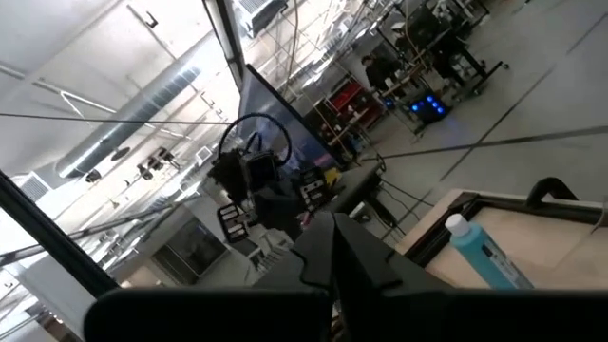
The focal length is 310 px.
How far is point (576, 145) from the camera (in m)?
2.05
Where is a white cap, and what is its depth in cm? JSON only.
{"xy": [457, 223], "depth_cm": 44.5}
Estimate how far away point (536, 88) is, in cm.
320.0
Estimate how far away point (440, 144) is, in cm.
400.3
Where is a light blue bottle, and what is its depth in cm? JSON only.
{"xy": [488, 260], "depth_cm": 43.5}
